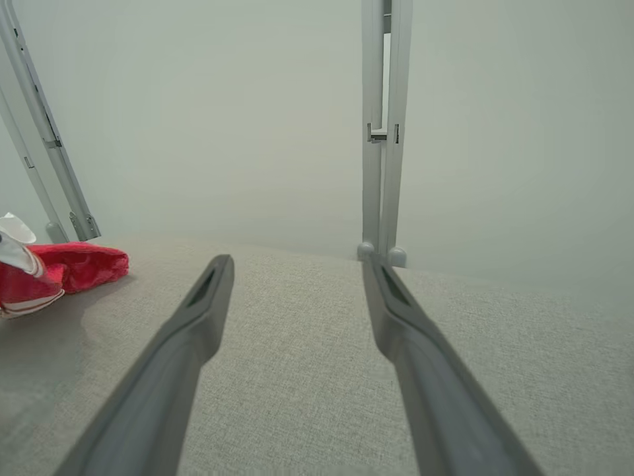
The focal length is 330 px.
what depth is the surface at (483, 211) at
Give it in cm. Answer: 63.4 cm
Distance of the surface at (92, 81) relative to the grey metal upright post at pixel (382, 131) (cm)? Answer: 79.2 cm
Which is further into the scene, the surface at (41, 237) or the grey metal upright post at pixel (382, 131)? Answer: The surface at (41, 237)
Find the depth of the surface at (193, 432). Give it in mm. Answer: 239 mm
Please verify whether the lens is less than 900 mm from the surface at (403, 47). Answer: Yes
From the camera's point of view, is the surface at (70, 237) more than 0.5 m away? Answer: Yes
